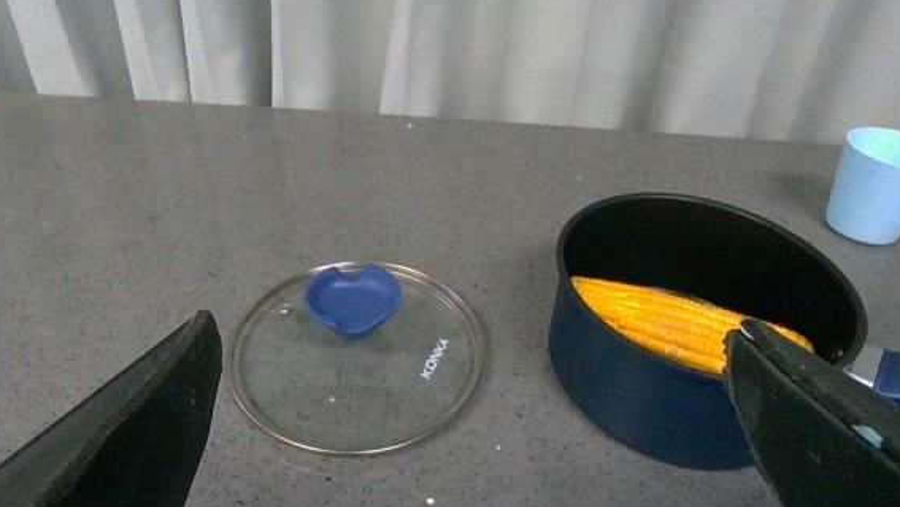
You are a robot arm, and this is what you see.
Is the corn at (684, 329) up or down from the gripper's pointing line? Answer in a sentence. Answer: In the end effector's frame, the vertical direction toward the corn at (684, 329) is down.
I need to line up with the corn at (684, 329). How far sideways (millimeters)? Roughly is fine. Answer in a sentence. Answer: The sideways correction needed to align the end effector with the corn at (684, 329) is 149 mm right.
